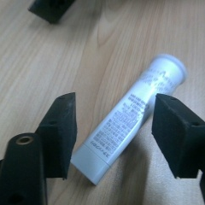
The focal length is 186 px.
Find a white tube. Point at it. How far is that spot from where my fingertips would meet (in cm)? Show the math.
Where the fingertips would meet: at (114, 115), depth: about 11.4 cm
White tube: at (131, 122), depth: about 11.4 cm
Forward = object depth - fingertip depth = 11.4 - 11.4 = 0.0 cm
Right of the fingertips: about 1.0 cm
Down from the fingertips: about 0.5 cm
Distance = sqrt(forward^2 + right^2 + down^2) = sqrt(0.0^2 + 1.0^2 + 0.5^2) = 1.1 cm
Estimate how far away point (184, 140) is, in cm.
7.1
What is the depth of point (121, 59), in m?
0.149
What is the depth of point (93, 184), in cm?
10.8
